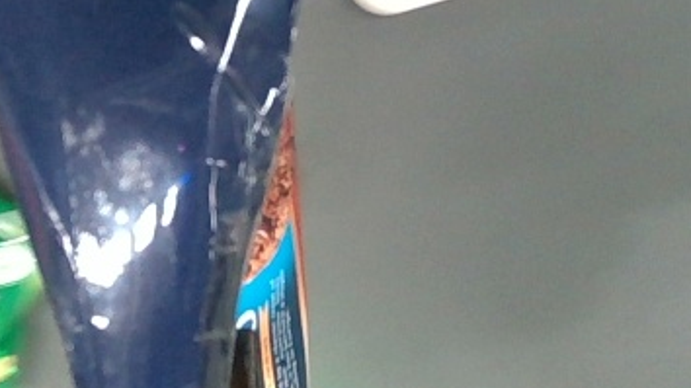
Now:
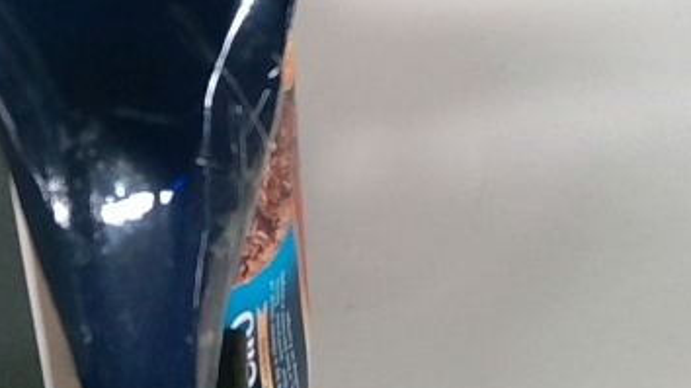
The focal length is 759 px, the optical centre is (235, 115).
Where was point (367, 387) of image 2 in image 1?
hidden
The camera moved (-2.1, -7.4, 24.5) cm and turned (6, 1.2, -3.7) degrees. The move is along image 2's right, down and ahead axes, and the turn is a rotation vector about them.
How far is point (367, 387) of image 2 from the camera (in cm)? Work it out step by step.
In image 1: hidden, so can't triangulate
Depth ~ 21.6 cm
